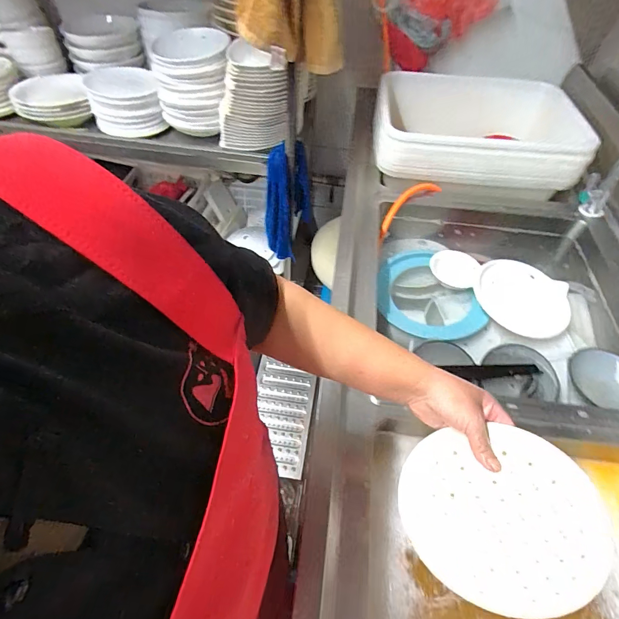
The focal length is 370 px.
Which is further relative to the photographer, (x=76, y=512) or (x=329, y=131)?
(x=329, y=131)

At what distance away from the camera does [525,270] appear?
2.727 feet

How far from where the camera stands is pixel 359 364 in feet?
1.353

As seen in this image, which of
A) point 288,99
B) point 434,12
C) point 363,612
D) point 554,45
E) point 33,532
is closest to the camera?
point 33,532

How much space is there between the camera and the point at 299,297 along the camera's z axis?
1.366 feet

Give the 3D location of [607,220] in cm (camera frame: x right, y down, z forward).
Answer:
(71.5, -21.4, 89.3)

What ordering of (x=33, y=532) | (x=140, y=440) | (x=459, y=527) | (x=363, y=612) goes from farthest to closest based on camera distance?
(x=363, y=612)
(x=459, y=527)
(x=140, y=440)
(x=33, y=532)

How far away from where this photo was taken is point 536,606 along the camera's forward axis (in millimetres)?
389

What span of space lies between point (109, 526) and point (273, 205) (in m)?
1.004

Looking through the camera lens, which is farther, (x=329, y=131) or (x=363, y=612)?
(x=329, y=131)

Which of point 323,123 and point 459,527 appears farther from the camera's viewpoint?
point 323,123

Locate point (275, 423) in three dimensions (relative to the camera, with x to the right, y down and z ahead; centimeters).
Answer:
(-6.8, 22.5, 73.7)

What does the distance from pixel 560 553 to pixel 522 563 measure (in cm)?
4.0

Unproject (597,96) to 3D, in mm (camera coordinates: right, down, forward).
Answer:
(907, -668, 1170)

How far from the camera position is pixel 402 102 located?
1227 mm

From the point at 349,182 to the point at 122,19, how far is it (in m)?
0.954

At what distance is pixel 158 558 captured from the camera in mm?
206

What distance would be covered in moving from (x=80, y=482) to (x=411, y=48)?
1.447 m

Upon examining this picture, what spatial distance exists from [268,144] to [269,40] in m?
0.296

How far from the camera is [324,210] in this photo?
1820 mm

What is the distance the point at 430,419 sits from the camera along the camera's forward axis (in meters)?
0.431

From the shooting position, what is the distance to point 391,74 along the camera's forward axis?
1.143 metres

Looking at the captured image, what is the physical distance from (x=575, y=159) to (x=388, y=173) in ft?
1.439
